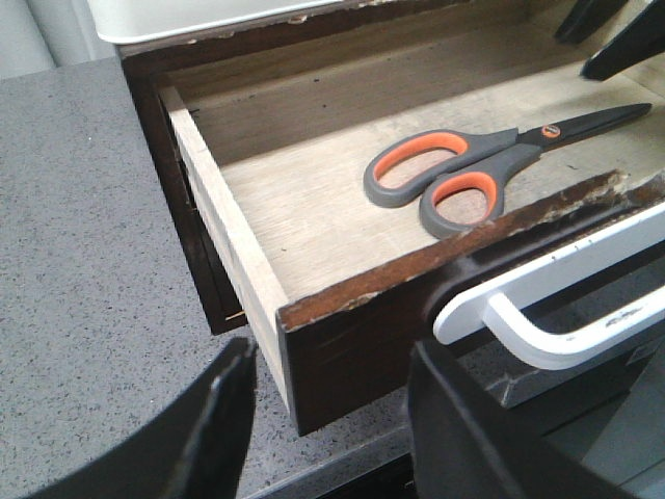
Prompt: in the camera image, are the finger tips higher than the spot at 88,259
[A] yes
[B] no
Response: [B]

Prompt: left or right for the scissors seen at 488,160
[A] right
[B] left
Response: [A]

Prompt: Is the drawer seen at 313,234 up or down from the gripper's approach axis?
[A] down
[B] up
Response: [A]

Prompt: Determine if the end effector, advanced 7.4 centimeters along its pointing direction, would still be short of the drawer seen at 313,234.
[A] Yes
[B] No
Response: [A]

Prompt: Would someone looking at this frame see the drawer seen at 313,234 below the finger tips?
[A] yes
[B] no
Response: [B]

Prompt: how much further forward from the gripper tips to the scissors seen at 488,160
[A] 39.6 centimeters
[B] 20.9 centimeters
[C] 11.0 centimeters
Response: [B]

